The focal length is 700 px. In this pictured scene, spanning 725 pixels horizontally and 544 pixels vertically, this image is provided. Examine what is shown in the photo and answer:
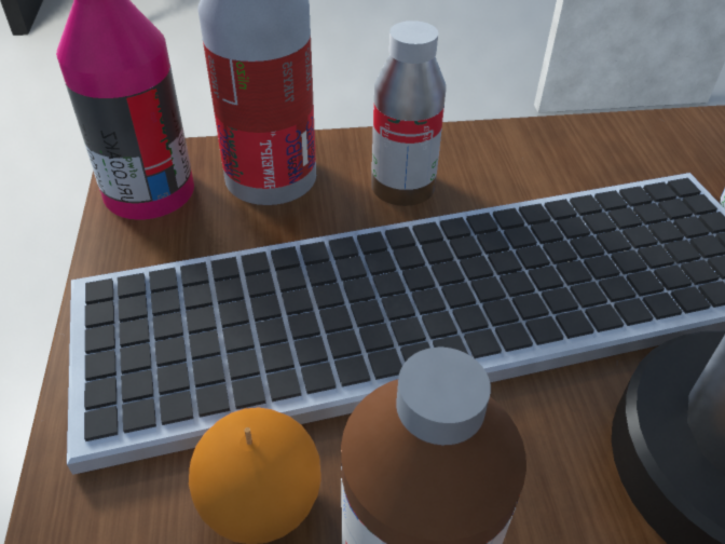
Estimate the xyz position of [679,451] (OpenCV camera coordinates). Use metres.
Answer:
(0.148, 0.084, 0.330)

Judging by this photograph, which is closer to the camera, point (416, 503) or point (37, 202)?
point (416, 503)

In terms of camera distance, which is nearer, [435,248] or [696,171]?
[435,248]

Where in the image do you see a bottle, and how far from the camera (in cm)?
(431, 458), 23.2 cm

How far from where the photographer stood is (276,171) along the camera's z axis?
1.585 ft

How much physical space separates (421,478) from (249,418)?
0.358ft

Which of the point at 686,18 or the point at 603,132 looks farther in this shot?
the point at 686,18

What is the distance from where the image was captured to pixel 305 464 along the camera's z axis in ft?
1.020

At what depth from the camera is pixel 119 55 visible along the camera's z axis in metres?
0.409

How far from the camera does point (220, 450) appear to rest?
305 millimetres

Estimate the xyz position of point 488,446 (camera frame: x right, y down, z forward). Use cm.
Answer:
(4.3, 5.9, 23.9)

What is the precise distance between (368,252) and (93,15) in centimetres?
21.3

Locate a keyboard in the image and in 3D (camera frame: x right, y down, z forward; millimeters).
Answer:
(390,308), at (16, 21, 414)

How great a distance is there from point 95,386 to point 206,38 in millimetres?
216

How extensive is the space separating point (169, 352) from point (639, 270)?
0.945ft

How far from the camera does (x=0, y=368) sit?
4.169 feet

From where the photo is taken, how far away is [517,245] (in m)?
0.453

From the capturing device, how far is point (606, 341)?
40.3 cm

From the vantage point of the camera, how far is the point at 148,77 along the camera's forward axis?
0.424m
